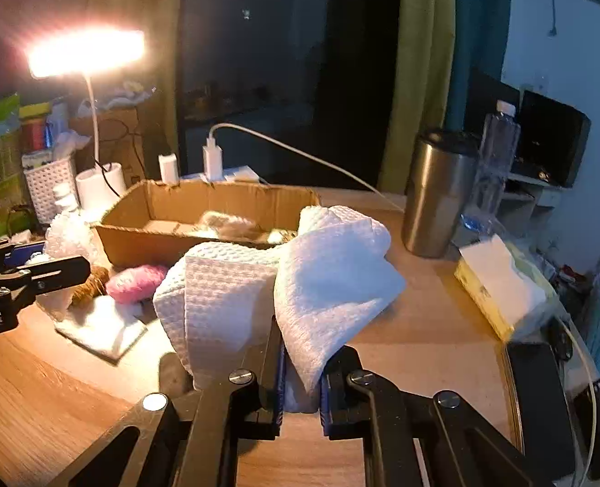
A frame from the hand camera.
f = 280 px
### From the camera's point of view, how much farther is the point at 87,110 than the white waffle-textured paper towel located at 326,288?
That's about 0.304 m.

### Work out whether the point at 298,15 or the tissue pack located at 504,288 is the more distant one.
The point at 298,15, by depth.

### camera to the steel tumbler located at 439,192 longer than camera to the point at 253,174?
No.

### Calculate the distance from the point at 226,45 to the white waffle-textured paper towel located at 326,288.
About 0.820 m apart.

